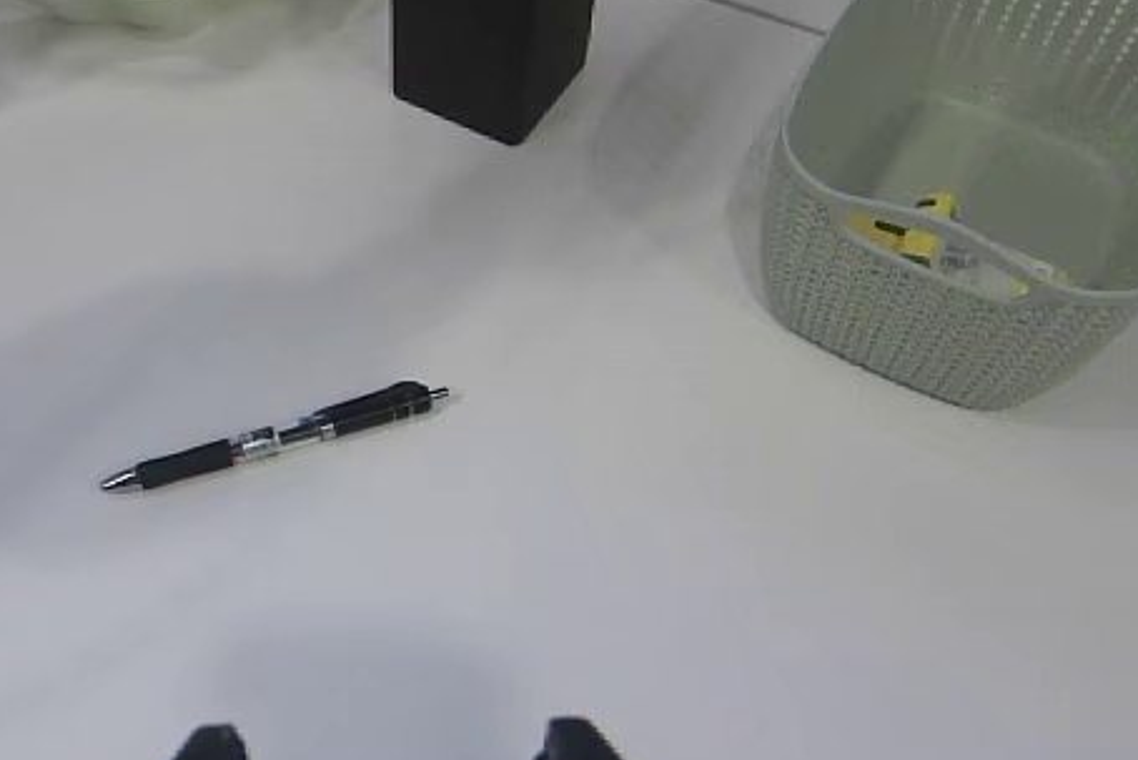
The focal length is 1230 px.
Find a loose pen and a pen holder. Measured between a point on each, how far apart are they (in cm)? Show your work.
Loose pen: pixel (274, 437), depth ≈ 50.3 cm
Pen holder: pixel (497, 31), depth ≈ 54.9 cm
Offset across the image ≈ 20.6 cm
Depth offset = 54.9 - 50.3 = 4.6 cm
Total distance = sqrt(offset across the image^2 + depth offset^2) = sqrt(20.6^2 + 4.6^2) = 21.1 cm
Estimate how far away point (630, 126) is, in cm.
60.4
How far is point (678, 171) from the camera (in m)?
0.587
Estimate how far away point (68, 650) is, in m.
0.463
